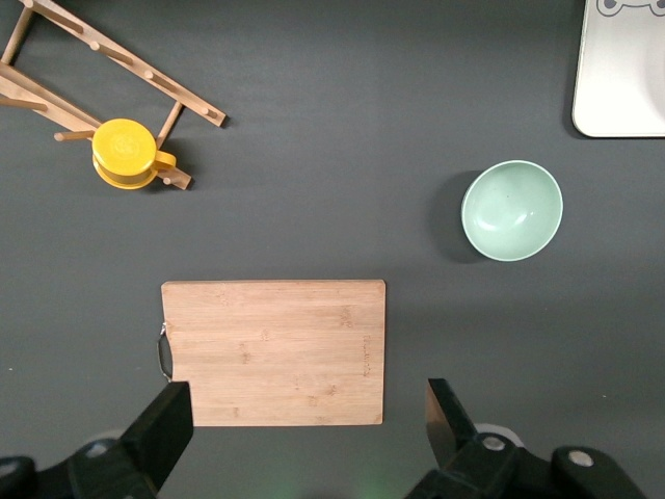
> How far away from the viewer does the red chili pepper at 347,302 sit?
The camera can't see the red chili pepper from here.
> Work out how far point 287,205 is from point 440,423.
48.0 cm
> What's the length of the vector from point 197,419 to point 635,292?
71.3 cm
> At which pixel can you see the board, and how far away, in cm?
275,352, 61.6 cm
